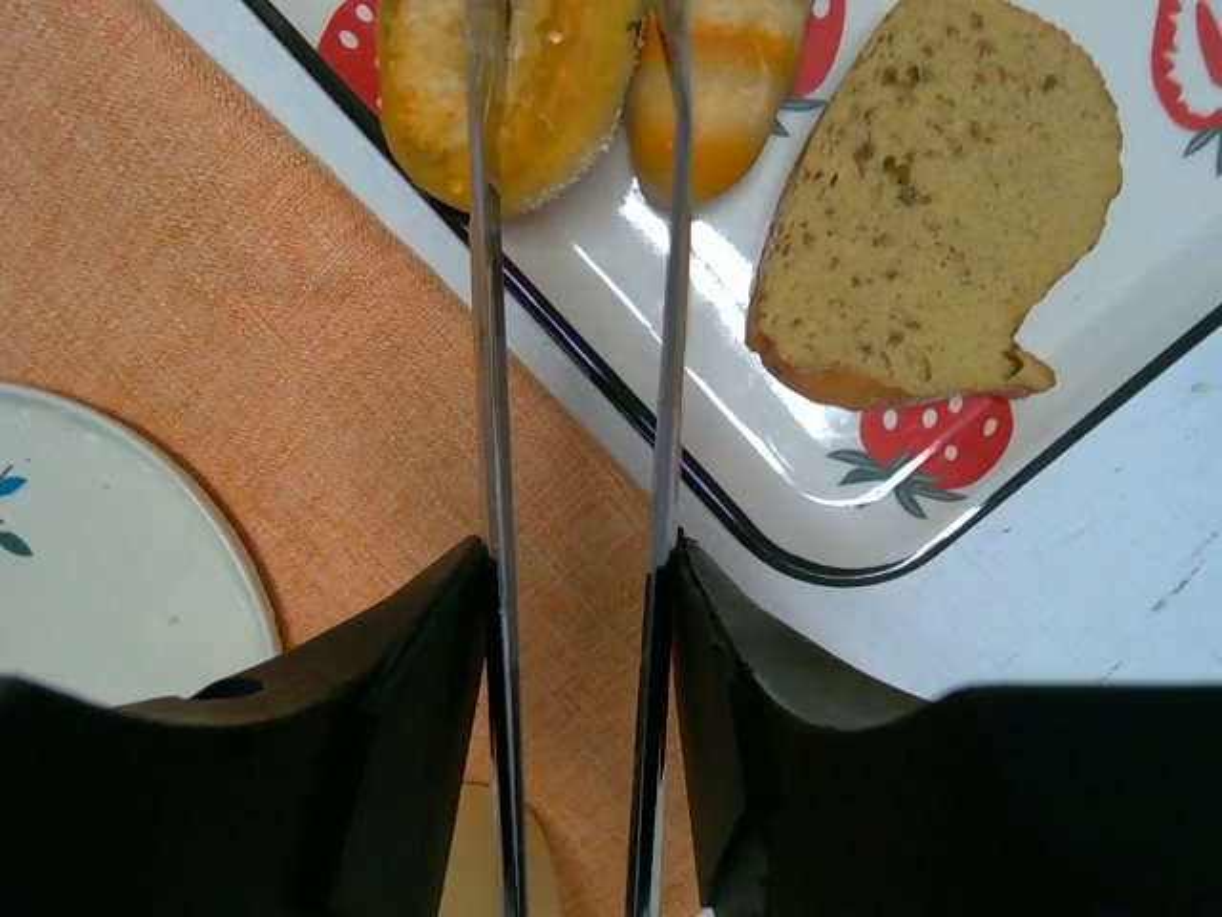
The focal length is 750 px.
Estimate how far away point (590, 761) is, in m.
0.262
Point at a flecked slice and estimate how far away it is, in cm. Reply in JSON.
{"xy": [936, 191], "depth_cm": 21.2}
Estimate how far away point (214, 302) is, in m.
0.243
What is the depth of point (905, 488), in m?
0.246
